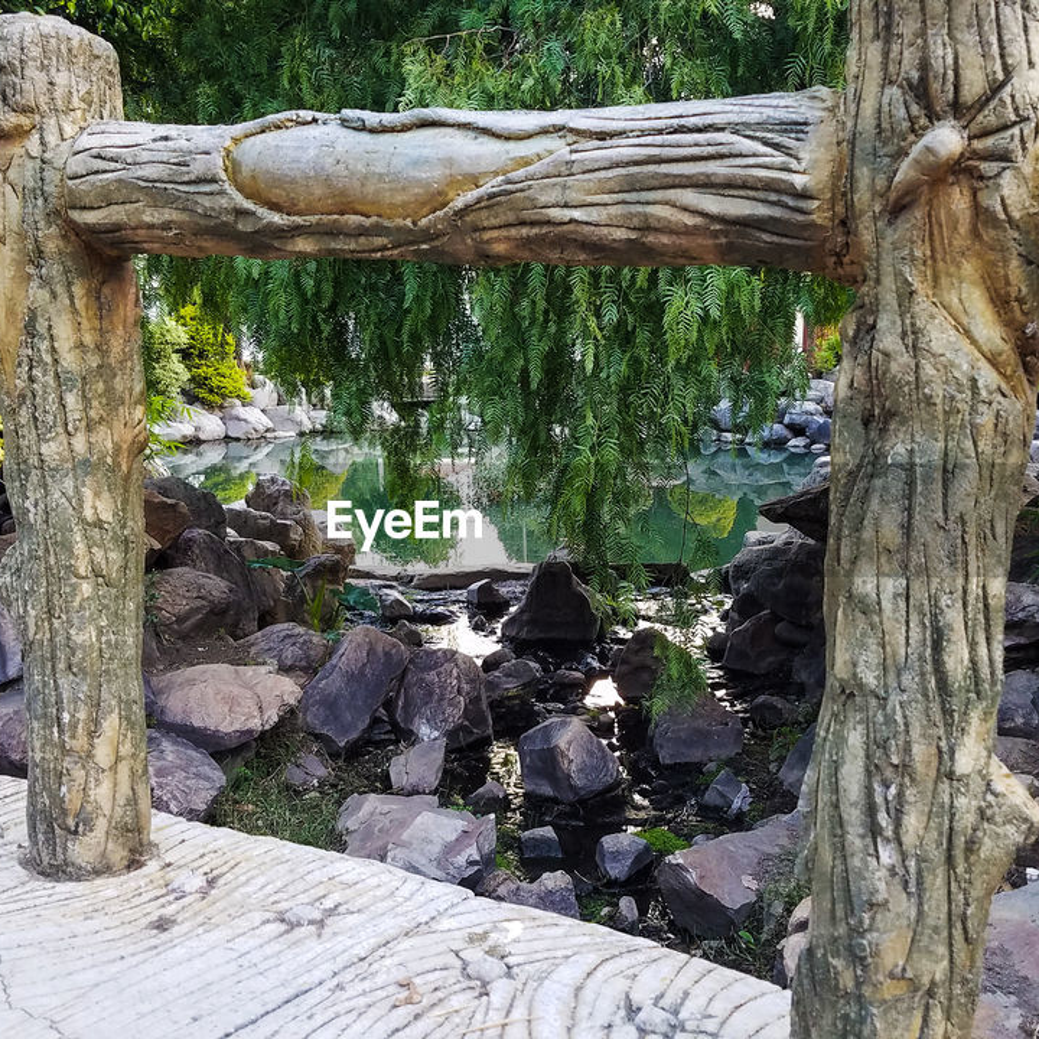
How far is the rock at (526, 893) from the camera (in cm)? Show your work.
Opposite edges: (484, 882), (578, 904)
True size ≈ 33.7 cm
Size in the image = √((578 − 484)² + (904 − 882)²) = 97 px
Focal length ≈ 1220 px
Depth = focal length × true size / size in the image = 1220 × 33.7 / 97 = 423.9 cm
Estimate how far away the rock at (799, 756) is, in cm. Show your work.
Opposite edges: (816, 724), (794, 795)
True size ≈ 32.3 cm
Size in the image = √((816 − 794)² + (795 − 724)²) = 74 px
Depth = focal length × true size / size in the image = 1220 × 32.3 / 74 = 532.5 cm
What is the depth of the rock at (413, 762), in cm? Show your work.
Opposite edges: (423, 739), (423, 794)
True size ≈ 24.2 cm
Size in the image = 794 − 739 = 55 px
Depth = focal length × true size / size in the image = 1220 × 24.2 / 55 = 536.8 cm
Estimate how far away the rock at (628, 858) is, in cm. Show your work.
Opposite edges: (595, 858), (655, 858)
True size ≈ 22.8 cm
Size in the image = 655 − 595 = 60 px
Depth = focal length × true size / size in the image = 1220 × 22.8 / 60 = 463.6 cm
